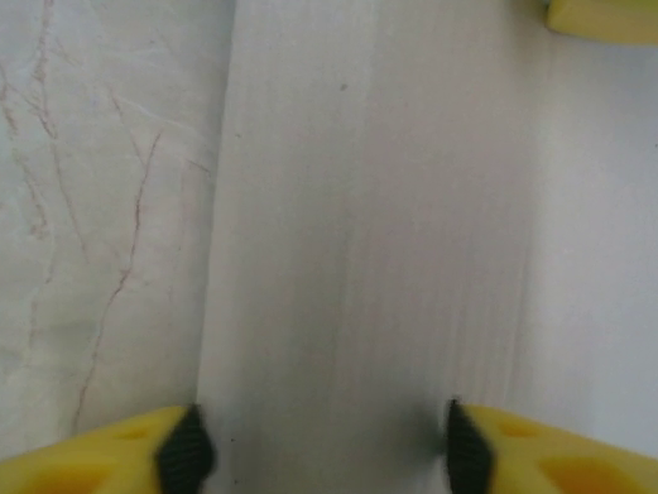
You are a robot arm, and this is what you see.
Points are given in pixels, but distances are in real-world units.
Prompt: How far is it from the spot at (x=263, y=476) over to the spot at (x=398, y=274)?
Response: 5.1 cm.

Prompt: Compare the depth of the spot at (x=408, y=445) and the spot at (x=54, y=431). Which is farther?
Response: The spot at (x=408, y=445).

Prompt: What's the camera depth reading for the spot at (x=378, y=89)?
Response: 10.5 cm.

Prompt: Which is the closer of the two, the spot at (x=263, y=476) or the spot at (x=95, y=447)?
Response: The spot at (x=95, y=447).

